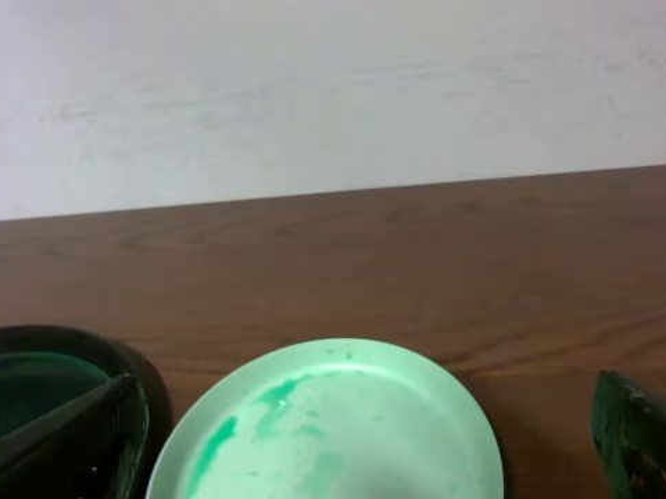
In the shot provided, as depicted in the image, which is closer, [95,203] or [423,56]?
[423,56]

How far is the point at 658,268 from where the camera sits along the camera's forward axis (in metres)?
0.39

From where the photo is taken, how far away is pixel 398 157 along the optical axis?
59.4cm

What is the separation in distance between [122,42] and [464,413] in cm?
55.4

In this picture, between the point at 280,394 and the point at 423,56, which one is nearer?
the point at 280,394

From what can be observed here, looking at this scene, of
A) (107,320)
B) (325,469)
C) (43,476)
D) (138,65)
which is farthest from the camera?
(138,65)

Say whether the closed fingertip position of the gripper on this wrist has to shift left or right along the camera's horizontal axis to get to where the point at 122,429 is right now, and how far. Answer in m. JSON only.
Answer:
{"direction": "left", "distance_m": 0.046}

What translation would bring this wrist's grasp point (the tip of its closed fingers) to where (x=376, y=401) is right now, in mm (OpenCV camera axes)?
(24, 65, 200)

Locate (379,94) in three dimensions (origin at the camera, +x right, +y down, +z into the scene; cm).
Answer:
(5.8, -19.1, 55.3)

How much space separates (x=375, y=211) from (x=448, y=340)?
24.9 cm

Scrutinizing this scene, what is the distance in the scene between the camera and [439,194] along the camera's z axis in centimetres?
57.9

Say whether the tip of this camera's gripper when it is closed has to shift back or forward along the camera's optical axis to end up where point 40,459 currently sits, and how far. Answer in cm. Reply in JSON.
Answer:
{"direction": "back", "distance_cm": 2.6}

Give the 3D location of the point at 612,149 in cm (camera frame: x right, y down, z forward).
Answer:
(36.6, -13.2, 56.4)

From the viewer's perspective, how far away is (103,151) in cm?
62.3

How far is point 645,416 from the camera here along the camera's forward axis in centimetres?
7.5

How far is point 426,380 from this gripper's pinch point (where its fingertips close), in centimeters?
21.1

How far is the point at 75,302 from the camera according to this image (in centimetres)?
47.2

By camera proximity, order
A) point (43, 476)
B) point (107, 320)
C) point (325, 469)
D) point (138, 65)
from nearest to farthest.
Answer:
1. point (43, 476)
2. point (325, 469)
3. point (107, 320)
4. point (138, 65)

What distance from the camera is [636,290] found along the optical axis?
1.202 feet

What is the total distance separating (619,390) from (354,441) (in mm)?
215

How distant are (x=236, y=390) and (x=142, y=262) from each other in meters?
0.28

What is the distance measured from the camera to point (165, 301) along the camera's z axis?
45.1 centimetres

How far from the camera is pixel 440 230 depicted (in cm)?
49.9

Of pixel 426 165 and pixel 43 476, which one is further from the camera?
pixel 426 165

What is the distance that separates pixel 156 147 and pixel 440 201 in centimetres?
38.3

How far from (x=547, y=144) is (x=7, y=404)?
62.1 centimetres

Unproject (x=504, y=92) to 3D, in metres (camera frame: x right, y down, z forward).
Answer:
(0.211, -0.194, 0.539)
